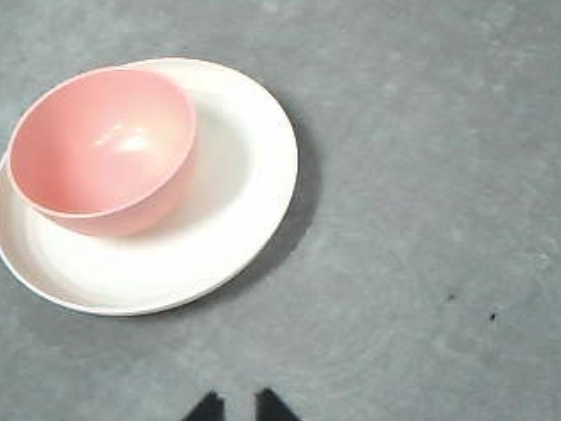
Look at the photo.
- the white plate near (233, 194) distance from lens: 488 mm
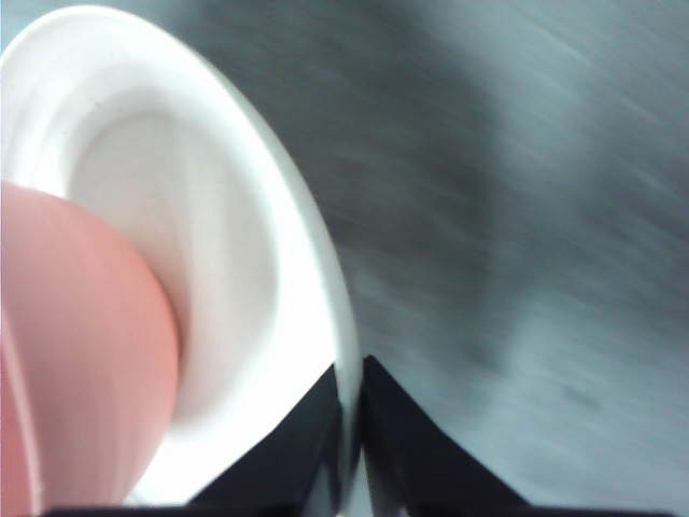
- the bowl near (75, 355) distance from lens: 115 mm
